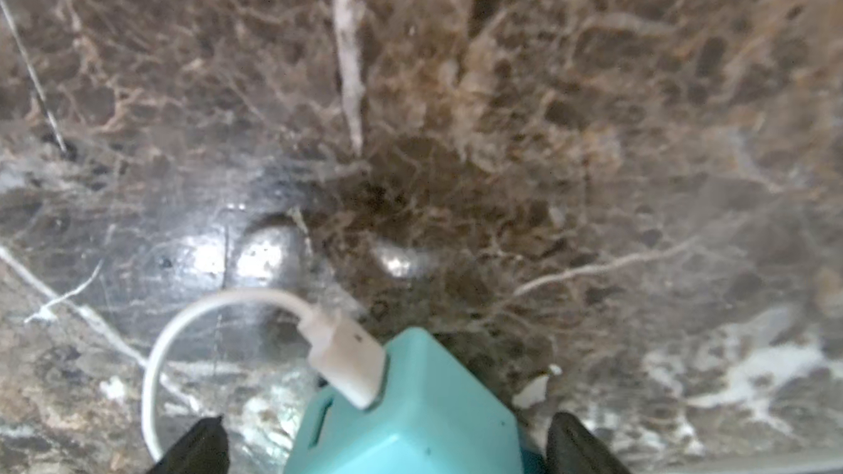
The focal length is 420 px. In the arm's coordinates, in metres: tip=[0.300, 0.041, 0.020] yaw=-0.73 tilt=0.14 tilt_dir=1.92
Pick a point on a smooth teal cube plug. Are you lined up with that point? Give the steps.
Smooth teal cube plug: at (423, 471)
Going straight down, the gripper lands at: (387, 438)
Gap right in the image ≈ 0.009 m
Gap up in the image ≈ 0.011 m (as if seen from straight overhead; perspective puts the point's pixel below the landing spot)
Image right, in the arm's axes = (cos(yaw), sin(yaw)) = (cos(-0.73), sin(-0.73)) = (0.745, -0.667)
Image up, in the arm's axes = (-sin(yaw), cos(yaw)) = (0.667, 0.745)
Move = gap right × image right + gap up × image up = 0.009 × (0.745, -0.667) + 0.011 × (0.667, 0.745) = (0.014, 0.002) m
New position = tip + move = (0.300, 0.041) + (0.014, 0.002) = (0.314, 0.043) m
Length of the move = √(0.014² + 0.002²) = 0.014 m
Lined up (within 0.02 m)? 0.014 < 0.02, so yes
